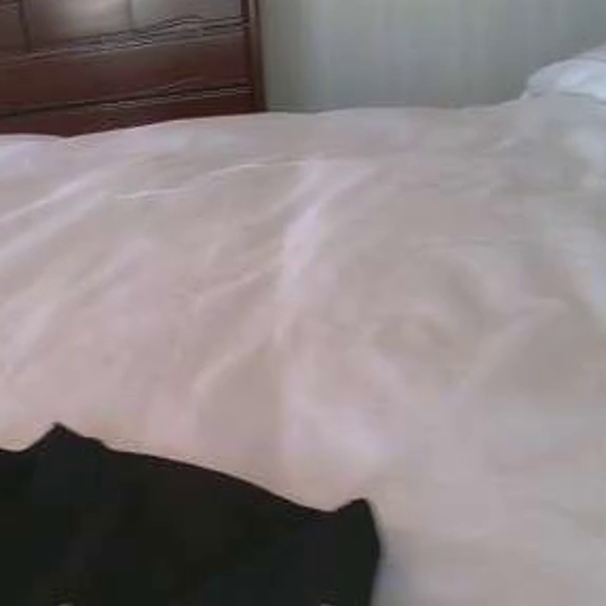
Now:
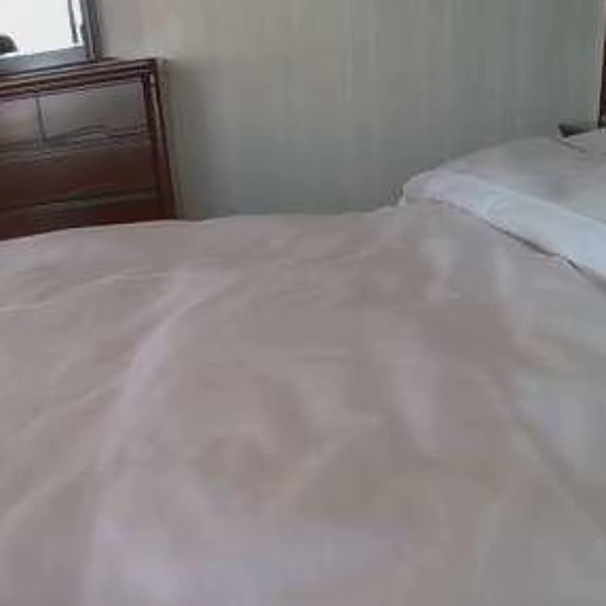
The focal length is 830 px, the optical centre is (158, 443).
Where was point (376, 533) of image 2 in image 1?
[579, 408]
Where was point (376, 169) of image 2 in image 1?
[479, 67]
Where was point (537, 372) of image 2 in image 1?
out of view
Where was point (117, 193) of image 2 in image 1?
[206, 88]
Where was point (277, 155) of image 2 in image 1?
[374, 50]
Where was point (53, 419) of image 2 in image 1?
[217, 297]
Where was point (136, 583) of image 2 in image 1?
[338, 448]
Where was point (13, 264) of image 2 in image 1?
[134, 153]
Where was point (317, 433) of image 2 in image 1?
[499, 315]
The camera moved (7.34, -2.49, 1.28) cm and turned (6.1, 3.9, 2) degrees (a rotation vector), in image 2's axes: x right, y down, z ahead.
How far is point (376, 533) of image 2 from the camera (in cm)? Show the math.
Match in image 1: (579, 408)
Lens distortion: small
With the camera's turn undone = (579, 408) rotated by (-6.1, -3.9, -2) degrees = (510, 483)
Disparity in x = 510 - 376 = 134 px
Pixels from centre = 510 - 158 = 352 px
Depth = (focal length · move right - pixels from centre · move ahead) / disparity = (830 · 7.34 - 352 · 1.28) / 134 = (6092.2 - 450.56) / 134 = 5641.64 / 134 = 42.1 cm
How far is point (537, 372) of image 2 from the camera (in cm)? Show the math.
Match in image 1: out of view, so can't triangulate
Depth by eye ≈ 55.8 cm
